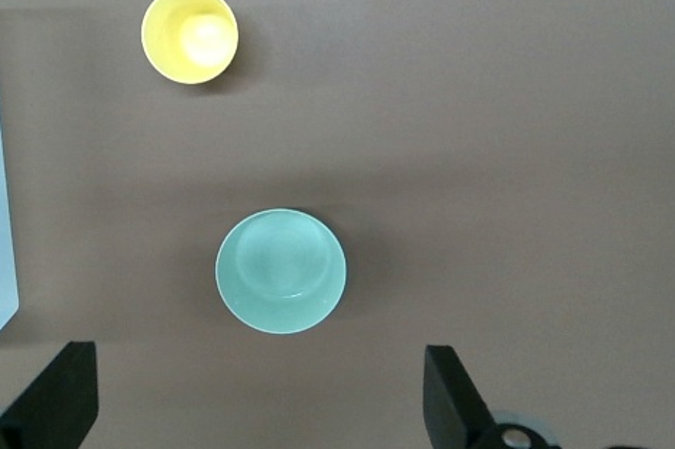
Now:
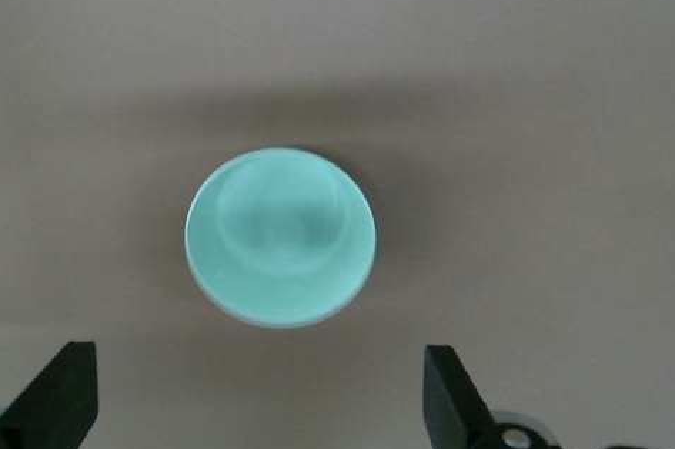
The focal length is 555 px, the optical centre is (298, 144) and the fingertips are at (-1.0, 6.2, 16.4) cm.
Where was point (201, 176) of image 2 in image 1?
[226, 229]
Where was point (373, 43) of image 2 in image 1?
[344, 137]
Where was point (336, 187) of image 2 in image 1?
[320, 236]
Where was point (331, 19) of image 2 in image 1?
[315, 121]
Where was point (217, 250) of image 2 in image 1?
[237, 282]
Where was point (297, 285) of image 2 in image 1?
[293, 307]
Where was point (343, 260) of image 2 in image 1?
[325, 288]
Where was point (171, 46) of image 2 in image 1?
[208, 142]
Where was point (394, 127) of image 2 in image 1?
[360, 194]
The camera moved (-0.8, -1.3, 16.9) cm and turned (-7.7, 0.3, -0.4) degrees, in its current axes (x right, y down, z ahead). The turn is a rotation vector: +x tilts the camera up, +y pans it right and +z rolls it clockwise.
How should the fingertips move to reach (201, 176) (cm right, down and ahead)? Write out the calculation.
In image 1: (226, 229)
Lens distortion: small, but the parallax is too slight for a reliable depth
Depth by eye: about 38.4 cm
Right of the camera = (x - centre x) * depth / focal length = (201 - 298) * 38.4 / 555 = -6.7 cm
Down from the camera = (y - centre y) * depth / focal length = (176 - 144) * 38.4 / 555 = 2.2 cm
Offset = (right, down, depth) - fingertips = (-6.7, 2.2, 38.4) - (-1.0, 6.2, 16.4) = (-5.7, -4.0, 22.0) cm
If I closed now, would that point be between the fingertips? no
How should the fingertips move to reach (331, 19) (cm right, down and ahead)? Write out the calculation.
In image 1: (315, 121)
Lens distortion: small
Without the rotation = (315, 121) rotated by (7.7, -0.3, 0.4) degrees = (313, 46)
Shift in y = 46 - 19 = 27 px
Pixels from centre = 46 - 144 = -98 px
Depth = (focal length * move down - pixels from centre * move ahead) / shift = (555 * (-1.3) - (-98) * 16.9) / 27 = (-721.5 - (-1656.2)) / 27 = 934.7 / 27 = 34.6 cm
Right of the camera = (x - centre x) * depth / focal length = (331 - 298) * 34.6 / 555 = 2.1 cm
Down from the camera = (y - centre y) * depth / focal length = (19 - 144) * 34.6 / 555 = -7.8 cm
Offset = (right, down, depth) - fingertips = (2.1, -7.8, 34.6) - (-1.0, 6.2, 16.4) = (3.1, -14.0, 18.2) cm
If I closed now, would that point be between the fingertips? no
